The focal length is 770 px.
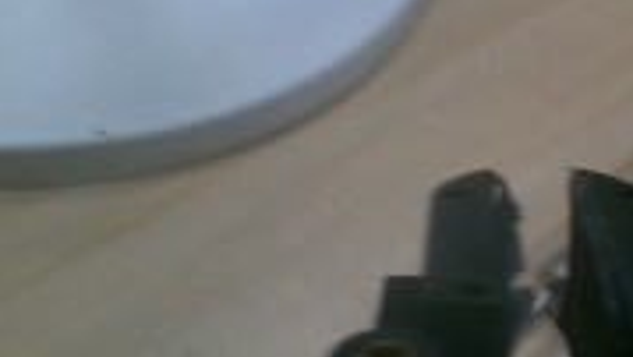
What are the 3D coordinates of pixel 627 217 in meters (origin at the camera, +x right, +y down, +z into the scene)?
(0.037, 0.005, 0.087)

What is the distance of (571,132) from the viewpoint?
19.0 centimetres

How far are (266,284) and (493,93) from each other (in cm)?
7.9

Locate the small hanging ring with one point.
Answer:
(528,355)

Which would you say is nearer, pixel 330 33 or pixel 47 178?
pixel 47 178

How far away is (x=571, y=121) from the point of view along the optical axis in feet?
0.630

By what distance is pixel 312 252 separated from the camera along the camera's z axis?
164mm

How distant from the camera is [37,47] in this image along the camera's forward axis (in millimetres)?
175

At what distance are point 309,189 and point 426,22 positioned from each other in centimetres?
6.4

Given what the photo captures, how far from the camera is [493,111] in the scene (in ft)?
0.628

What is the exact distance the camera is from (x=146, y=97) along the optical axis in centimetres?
16.9

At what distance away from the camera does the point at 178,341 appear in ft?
0.497

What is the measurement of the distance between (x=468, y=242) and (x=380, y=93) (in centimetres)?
11.0

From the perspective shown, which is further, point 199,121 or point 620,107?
point 620,107

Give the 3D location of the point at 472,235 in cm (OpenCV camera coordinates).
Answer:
(1.8, 0.6, 8.6)

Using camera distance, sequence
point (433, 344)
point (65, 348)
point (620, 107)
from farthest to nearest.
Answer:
1. point (620, 107)
2. point (65, 348)
3. point (433, 344)

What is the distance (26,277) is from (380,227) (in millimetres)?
69

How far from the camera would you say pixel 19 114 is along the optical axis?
6.45 inches
